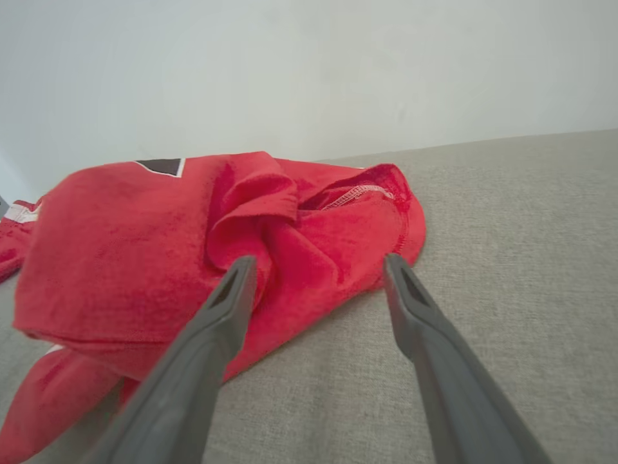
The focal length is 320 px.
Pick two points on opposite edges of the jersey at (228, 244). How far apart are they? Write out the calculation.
True size ≈ 23.7 cm
Opposite edges: (18, 329), (403, 174)
Size in the image = sqrt((403 - 18)^2 + (329 - 174)^2) = 415 px
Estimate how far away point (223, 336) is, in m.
0.084
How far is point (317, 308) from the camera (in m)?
0.176
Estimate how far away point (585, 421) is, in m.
0.120
